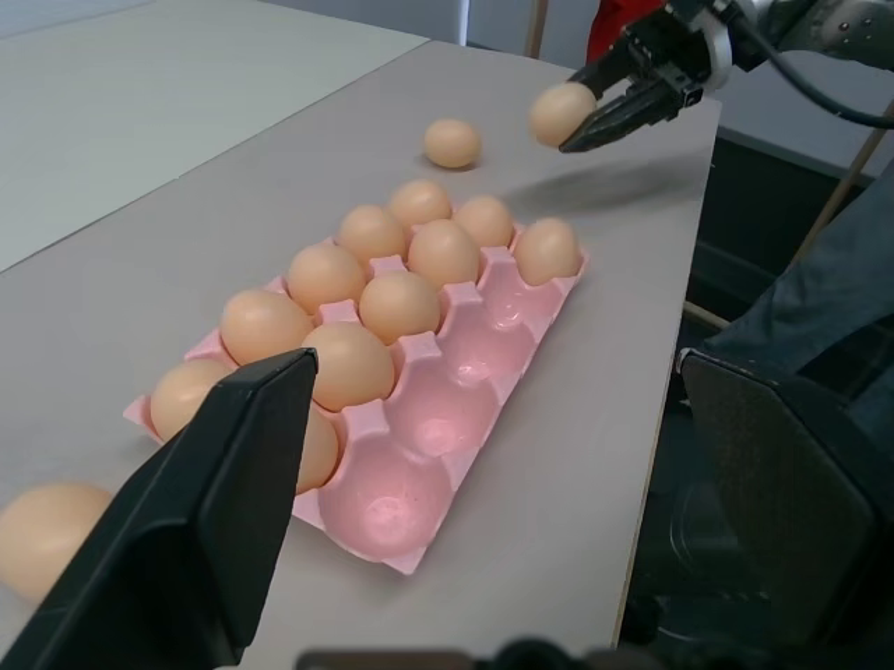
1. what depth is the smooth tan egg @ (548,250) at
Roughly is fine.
31 cm
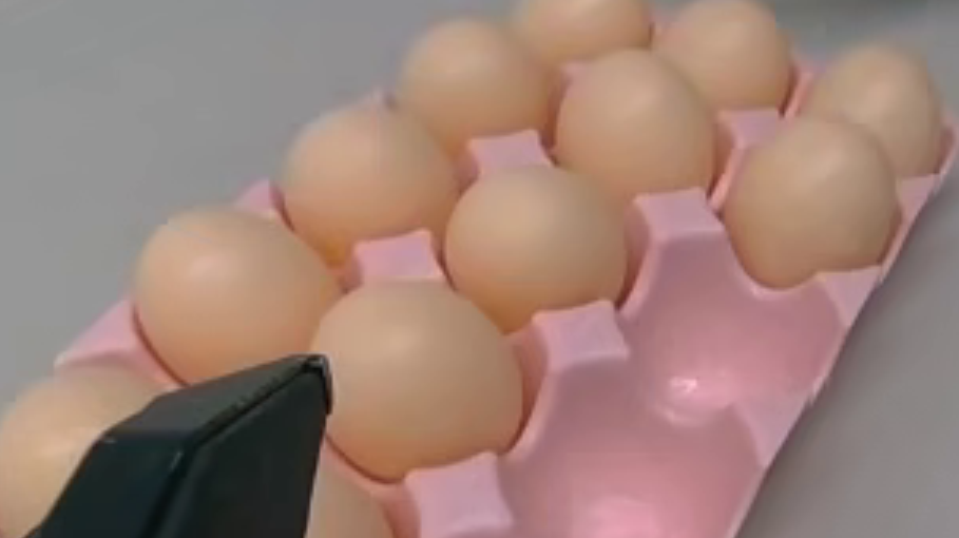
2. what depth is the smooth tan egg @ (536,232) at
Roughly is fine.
26 cm
